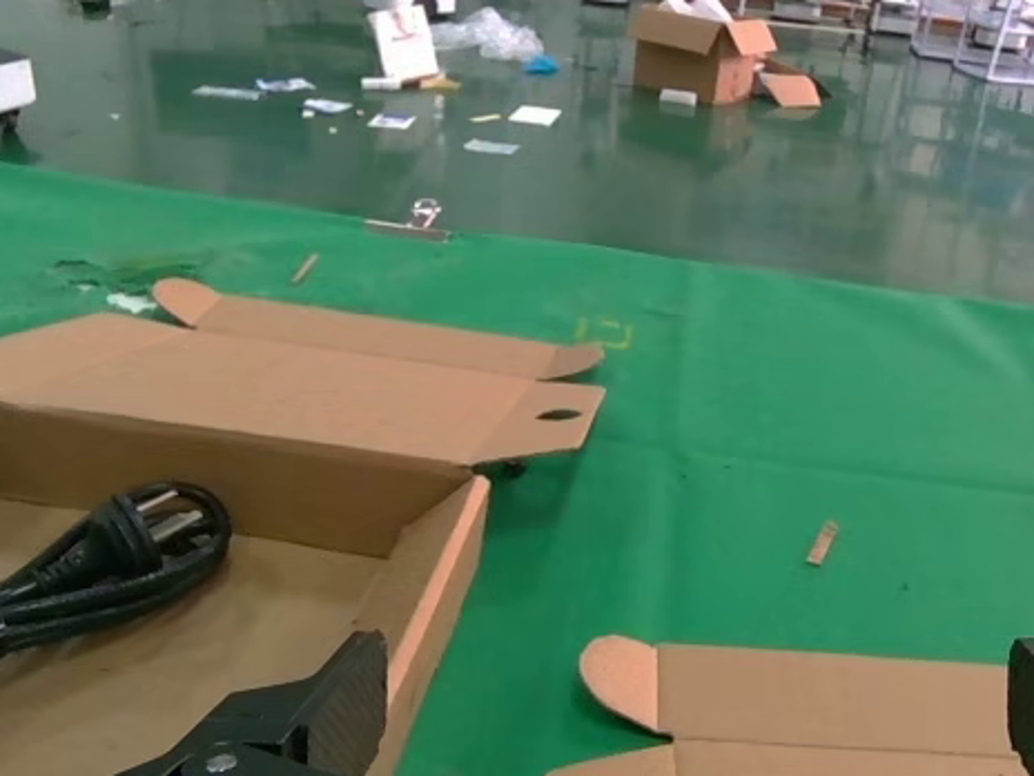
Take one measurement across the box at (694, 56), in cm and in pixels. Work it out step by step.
Real size: about 58.1 cm
Opposite edges: (635, 48), (756, 65)
Size in pixels = sqrt((756 - 635)^2 + (65 - 48)^2) = 122 px
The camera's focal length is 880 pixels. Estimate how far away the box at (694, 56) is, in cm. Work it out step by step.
Depth = focal length * real size / size in pixels = 880 * 58.1 / 122 = 419.1 cm
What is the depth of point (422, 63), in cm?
393.5
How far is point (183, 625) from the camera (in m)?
0.36
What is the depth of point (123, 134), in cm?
307.1
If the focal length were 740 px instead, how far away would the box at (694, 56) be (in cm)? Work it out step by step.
Depth = focal length * real size / size in pixels = 740 * 58.1 / 122 = 352.4 cm
